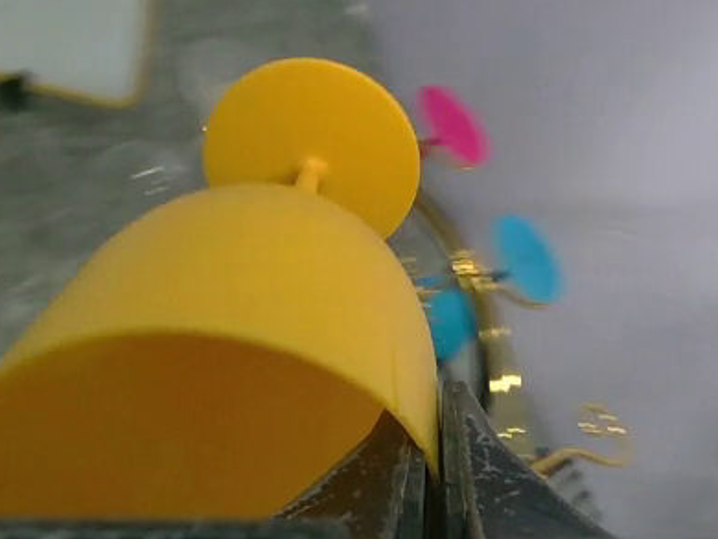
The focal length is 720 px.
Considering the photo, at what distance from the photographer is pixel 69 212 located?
0.613 metres

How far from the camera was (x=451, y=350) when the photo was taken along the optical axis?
0.568 m

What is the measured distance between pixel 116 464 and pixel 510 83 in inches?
34.58

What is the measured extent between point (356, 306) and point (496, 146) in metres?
0.886

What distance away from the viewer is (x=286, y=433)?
171 millimetres

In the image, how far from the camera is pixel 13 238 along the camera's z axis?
57.3cm

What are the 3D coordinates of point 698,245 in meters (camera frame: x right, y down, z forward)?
(0.398, -0.029, 0.806)

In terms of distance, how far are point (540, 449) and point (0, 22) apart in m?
0.760

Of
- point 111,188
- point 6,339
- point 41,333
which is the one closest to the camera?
point 41,333

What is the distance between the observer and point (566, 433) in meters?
0.944

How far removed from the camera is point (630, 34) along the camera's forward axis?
0.834 m

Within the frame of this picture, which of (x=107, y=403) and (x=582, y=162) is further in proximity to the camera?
(x=582, y=162)

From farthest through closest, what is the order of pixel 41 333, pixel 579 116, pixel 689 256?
pixel 579 116, pixel 689 256, pixel 41 333

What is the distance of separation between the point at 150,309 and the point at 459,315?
46.8 cm

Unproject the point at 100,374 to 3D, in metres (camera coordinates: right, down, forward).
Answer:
(-0.053, 0.022, 0.154)

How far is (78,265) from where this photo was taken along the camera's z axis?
1.963 ft

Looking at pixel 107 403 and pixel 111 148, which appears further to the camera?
pixel 111 148

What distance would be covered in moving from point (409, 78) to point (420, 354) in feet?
3.178

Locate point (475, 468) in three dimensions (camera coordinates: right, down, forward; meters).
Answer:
(0.016, 0.027, 0.097)

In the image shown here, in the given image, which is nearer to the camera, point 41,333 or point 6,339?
point 41,333

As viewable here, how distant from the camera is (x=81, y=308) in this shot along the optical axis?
111mm

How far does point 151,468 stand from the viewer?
158 mm

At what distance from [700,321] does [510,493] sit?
82.1cm
